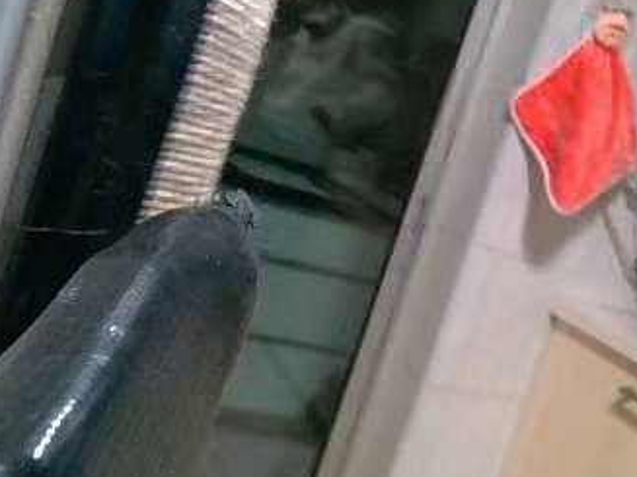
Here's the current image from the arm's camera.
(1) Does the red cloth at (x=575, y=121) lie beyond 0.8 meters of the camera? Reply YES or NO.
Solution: YES.
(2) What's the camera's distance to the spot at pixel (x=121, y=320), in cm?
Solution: 7.1 centimeters.
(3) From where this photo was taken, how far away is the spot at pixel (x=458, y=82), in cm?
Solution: 118.9 centimeters.
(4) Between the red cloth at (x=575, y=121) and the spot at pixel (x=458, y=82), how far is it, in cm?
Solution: 18.9 centimeters.
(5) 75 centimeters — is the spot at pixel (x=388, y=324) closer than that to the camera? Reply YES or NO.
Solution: NO.
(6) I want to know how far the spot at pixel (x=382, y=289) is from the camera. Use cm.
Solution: 126.6 centimeters.
